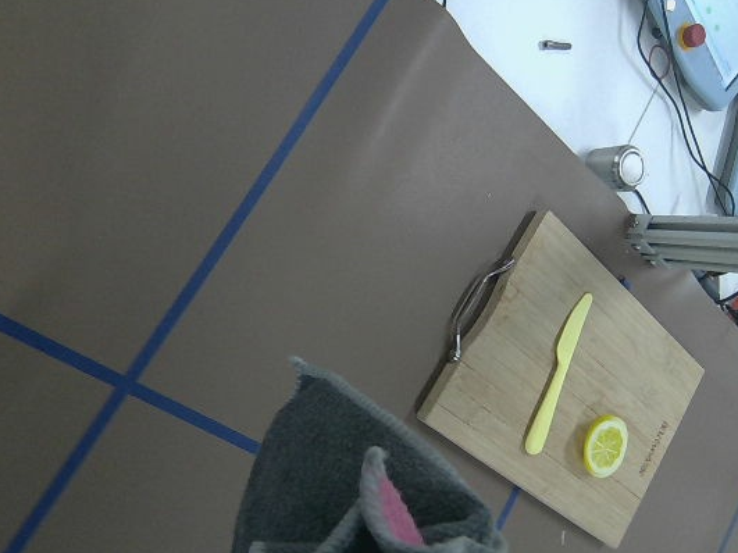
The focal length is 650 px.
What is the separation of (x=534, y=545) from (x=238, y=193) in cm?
48.2

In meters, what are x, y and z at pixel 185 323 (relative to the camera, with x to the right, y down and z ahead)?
(-0.137, 0.035, 0.491)

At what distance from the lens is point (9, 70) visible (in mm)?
423

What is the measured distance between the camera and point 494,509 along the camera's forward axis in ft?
2.135

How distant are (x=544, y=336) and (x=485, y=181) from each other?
0.167 metres

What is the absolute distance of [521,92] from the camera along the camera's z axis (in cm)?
74.8

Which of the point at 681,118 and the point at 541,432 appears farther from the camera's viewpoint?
the point at 681,118

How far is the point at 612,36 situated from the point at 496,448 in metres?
0.539

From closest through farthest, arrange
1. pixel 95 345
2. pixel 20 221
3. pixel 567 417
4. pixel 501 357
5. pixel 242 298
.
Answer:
1. pixel 20 221
2. pixel 95 345
3. pixel 242 298
4. pixel 501 357
5. pixel 567 417

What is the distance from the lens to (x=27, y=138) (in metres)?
0.432

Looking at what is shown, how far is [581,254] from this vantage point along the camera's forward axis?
654mm

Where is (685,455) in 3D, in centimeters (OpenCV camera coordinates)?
(39.5, 22.3, 79.2)

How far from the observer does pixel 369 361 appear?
56.8 cm

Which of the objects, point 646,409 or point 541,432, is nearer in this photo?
point 541,432

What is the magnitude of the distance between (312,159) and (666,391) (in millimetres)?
503

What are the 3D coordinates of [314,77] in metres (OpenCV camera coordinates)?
(-0.043, -0.160, 0.520)

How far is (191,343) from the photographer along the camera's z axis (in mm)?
494

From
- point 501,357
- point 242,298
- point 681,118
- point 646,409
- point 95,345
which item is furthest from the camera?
point 681,118

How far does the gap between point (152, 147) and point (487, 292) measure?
325 millimetres

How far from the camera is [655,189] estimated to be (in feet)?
2.856

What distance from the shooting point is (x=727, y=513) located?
84.6 cm

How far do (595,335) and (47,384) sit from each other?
0.511 m

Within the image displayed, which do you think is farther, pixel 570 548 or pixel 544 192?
pixel 570 548
